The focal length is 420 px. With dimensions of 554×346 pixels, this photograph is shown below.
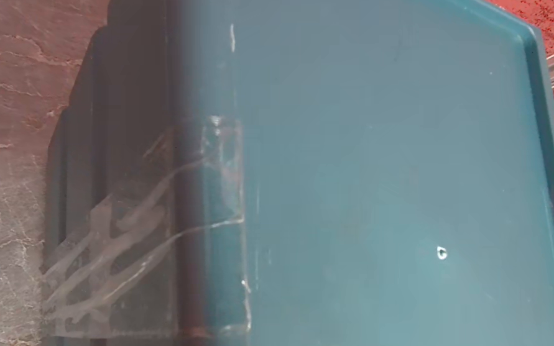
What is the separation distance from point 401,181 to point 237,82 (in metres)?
0.065

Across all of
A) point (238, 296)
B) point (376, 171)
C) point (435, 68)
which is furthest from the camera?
point (435, 68)

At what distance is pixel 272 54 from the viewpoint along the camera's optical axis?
0.409 feet

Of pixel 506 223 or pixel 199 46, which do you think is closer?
pixel 199 46

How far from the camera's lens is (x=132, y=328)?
104 millimetres

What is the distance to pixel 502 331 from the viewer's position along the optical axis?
0.524 ft

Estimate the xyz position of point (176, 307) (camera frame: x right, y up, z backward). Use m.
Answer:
(-0.022, -0.027, -0.085)

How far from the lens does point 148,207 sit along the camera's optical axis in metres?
0.103

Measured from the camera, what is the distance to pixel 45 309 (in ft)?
0.758

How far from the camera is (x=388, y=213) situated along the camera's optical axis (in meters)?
0.138

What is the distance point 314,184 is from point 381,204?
2.7cm

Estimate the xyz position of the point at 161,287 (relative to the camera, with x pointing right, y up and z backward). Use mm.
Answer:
(-27, -25, -91)

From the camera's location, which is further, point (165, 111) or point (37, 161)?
point (37, 161)

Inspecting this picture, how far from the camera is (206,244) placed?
0.090m

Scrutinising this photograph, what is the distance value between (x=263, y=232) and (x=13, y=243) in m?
0.229

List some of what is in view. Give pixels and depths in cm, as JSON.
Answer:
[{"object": "chest", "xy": [378, 254], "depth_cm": 13.0}]

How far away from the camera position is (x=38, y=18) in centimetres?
30.9
